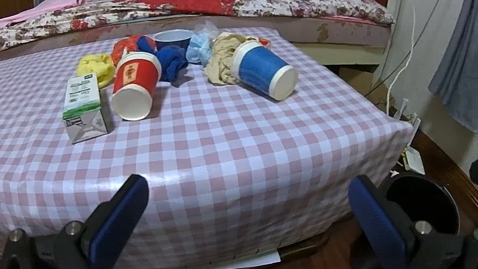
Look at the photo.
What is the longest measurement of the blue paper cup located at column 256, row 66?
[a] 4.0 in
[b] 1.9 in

[a]

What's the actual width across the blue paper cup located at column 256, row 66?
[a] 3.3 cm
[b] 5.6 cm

[b]

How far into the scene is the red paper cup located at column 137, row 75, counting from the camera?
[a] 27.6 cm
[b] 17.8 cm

[a]

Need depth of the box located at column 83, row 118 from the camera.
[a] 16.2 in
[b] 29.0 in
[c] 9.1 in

[c]

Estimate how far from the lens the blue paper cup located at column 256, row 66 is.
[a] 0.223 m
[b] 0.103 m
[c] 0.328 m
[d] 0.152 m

[c]

